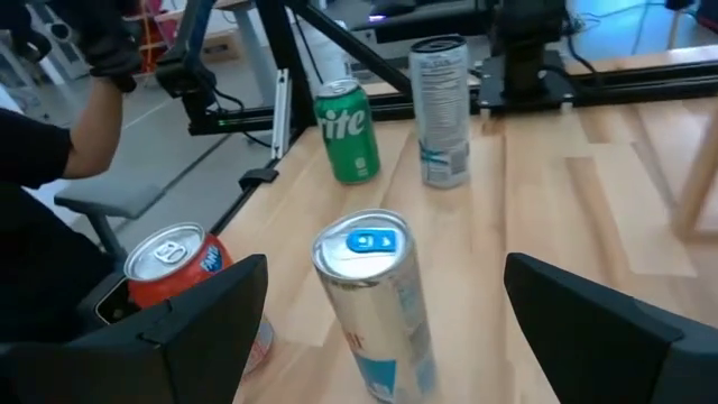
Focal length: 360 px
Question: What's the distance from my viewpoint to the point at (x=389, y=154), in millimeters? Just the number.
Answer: 523

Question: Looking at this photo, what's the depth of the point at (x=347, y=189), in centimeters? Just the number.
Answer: 47.5

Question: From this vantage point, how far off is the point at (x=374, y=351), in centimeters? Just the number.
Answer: 20.4

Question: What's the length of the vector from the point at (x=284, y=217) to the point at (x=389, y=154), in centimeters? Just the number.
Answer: 17.5

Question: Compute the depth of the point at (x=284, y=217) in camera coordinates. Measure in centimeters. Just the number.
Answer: 45.7

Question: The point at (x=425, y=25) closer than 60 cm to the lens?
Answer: no

